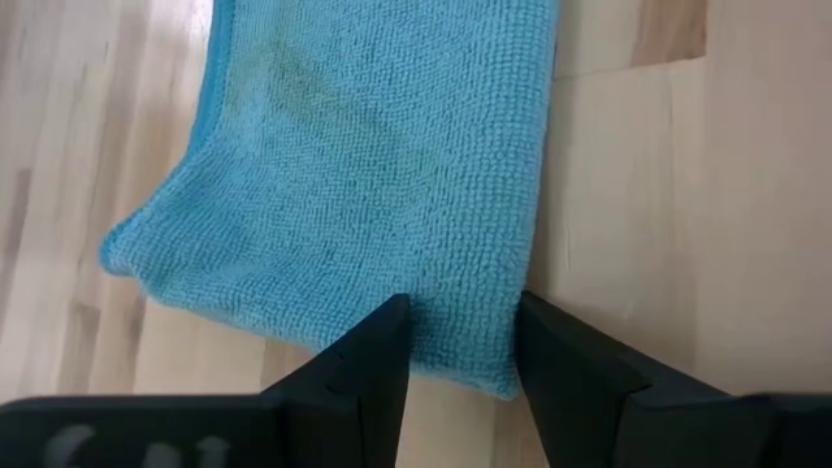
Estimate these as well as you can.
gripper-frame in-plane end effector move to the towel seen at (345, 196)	32 millimeters to the left and 24 millimeters up
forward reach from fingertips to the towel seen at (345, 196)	25 millimeters
